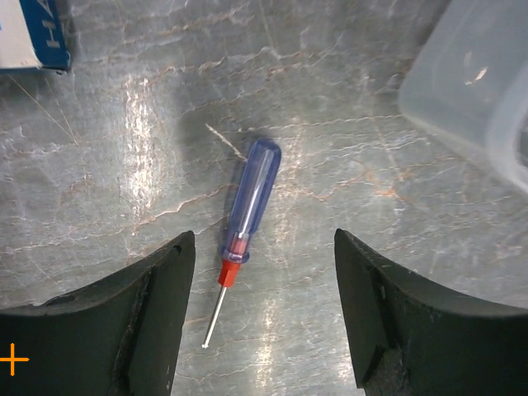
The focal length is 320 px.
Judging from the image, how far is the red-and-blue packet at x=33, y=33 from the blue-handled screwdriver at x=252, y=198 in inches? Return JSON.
{"result_in": 5.2}
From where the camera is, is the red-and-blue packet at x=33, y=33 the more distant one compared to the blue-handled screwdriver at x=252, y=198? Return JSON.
{"result": false}
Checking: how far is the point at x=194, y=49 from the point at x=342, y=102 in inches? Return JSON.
{"result_in": 3.7}
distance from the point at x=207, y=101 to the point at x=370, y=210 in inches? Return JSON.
{"result_in": 5.5}
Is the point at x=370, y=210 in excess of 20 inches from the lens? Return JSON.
{"result": false}
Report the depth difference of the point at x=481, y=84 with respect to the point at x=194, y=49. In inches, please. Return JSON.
{"result_in": 1.5}
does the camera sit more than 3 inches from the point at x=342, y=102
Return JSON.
{"result": true}
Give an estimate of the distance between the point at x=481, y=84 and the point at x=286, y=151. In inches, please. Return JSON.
{"result_in": 5.5}
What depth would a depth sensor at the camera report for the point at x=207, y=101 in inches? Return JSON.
{"result_in": 7.4}
